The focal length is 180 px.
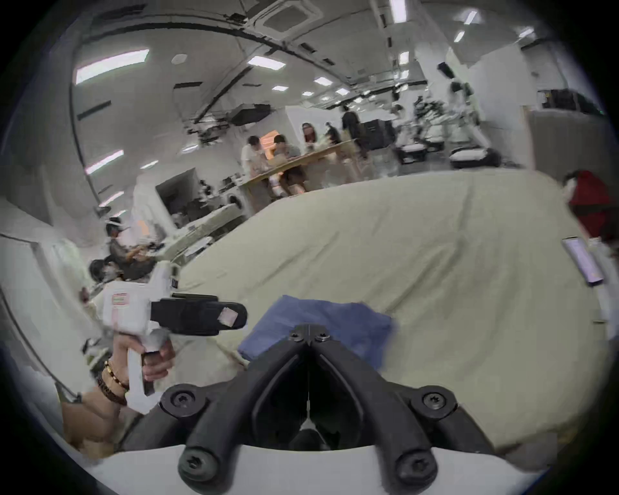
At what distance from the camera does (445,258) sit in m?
0.313

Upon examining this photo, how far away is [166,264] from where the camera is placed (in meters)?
0.221

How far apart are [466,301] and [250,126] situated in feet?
29.314

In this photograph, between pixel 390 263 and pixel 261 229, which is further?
pixel 261 229

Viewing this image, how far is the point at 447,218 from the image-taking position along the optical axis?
1.398 feet

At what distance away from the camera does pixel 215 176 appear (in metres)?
6.530

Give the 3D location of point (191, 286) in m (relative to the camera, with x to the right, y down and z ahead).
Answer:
(-0.514, 0.169, 0.681)

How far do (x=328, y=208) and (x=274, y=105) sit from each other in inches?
318.86

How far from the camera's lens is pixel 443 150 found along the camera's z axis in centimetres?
317.5

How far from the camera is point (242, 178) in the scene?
278.1 cm

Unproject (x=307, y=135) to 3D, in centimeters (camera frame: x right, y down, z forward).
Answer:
(-4.0, -171.3, 245.7)

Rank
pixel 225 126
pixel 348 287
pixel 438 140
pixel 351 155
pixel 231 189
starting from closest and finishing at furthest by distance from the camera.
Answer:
pixel 348 287 → pixel 351 155 → pixel 231 189 → pixel 438 140 → pixel 225 126

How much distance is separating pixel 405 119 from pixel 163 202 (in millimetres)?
7663

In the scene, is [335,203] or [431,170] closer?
[335,203]

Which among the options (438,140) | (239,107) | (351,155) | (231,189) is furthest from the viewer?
(239,107)

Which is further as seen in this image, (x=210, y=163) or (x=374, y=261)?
(x=210, y=163)

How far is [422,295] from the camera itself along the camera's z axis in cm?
27.2

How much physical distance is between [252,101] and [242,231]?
25.834 ft

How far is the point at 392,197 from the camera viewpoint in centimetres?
69.8

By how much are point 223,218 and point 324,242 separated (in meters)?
1.929

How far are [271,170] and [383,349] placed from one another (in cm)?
244.7

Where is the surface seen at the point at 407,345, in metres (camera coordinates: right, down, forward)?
(0.140, 0.141, 0.214)

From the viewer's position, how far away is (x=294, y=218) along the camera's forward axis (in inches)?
36.07
